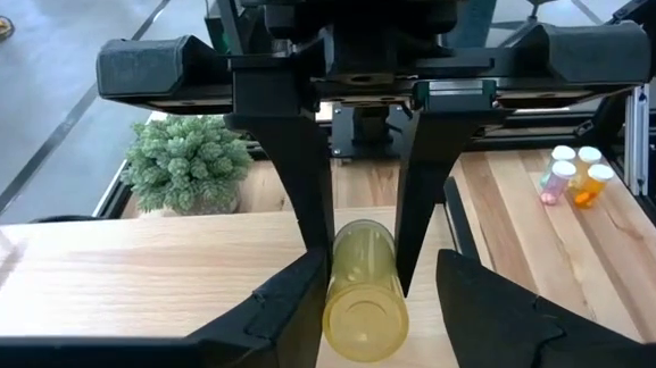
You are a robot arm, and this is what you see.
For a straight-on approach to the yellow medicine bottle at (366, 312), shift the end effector 6 mm left and 16 mm down.
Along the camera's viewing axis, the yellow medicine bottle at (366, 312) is 115 mm out.
